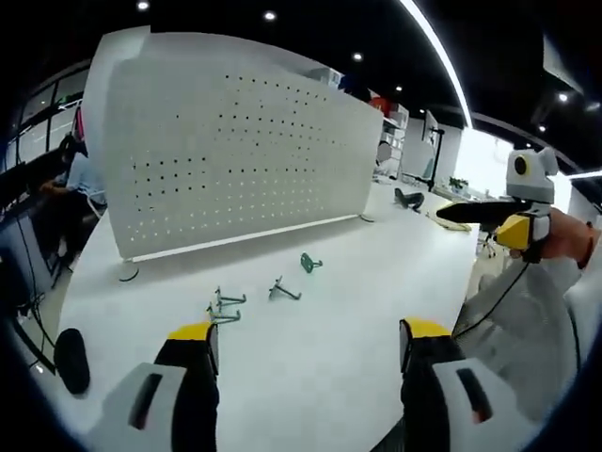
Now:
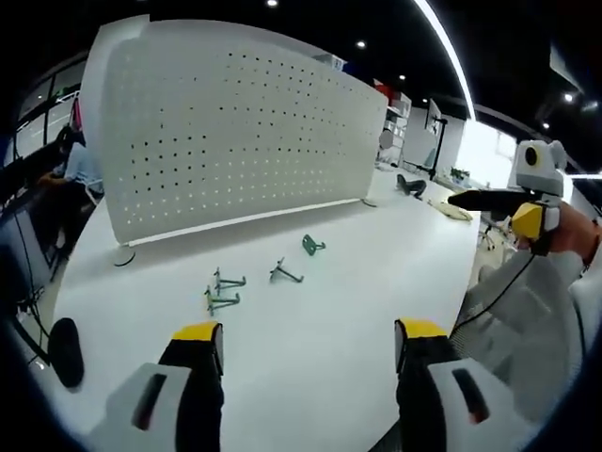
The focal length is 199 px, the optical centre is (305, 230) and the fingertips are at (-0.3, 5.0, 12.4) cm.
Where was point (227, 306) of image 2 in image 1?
[228, 322]
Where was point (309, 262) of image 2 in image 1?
[307, 279]
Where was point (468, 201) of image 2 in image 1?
[460, 214]
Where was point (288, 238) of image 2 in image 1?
[286, 256]
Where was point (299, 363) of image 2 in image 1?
[297, 377]
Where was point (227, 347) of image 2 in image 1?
[224, 352]
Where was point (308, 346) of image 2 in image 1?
[306, 360]
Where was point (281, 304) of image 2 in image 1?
[280, 321]
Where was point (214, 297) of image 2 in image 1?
[215, 313]
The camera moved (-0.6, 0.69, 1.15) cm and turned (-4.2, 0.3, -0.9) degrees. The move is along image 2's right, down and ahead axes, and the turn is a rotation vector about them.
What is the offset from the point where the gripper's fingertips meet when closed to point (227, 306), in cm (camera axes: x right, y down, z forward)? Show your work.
In image 1: (228, 322)
Lens distortion: too large to triangulate
Estimated depth ≈ 22.1 cm
Right of the camera ≈ -9.8 cm
Down from the camera ≈ 9.4 cm
From the fingertips = (right, down, depth) − fingertips = (-9.8, 9.4, 22.1) − (-0.3, 5.0, 12.4) = (-9.5, 4.4, 9.7) cm
Between the fingers? no
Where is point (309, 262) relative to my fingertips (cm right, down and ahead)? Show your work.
In image 1: (307, 279)
Lens distortion: small
With the camera's turn undone = (307, 279) rotated by (4.2, -0.3, 0.9) degrees = (305, 264)
Shift in x = 305 − 309 = -4 px, too small to triangulate
Estimated depth ≈ 32.7 cm
Right of the camera = (x − centre x) × depth / focal length = (309 − 305) × 32.7 / 199 = 0.7 cm
Down from the camera = (y − centre y) × depth / focal length = (262 − 230) × 32.7 / 199 = 5.3 cm
From the fingertips = (right, down, depth) − fingertips = (0.7, 5.3, 32.7) − (-0.3, 5.0, 12.4) = (1.0, 0.3, 20.3) cm
Between the fingers? no
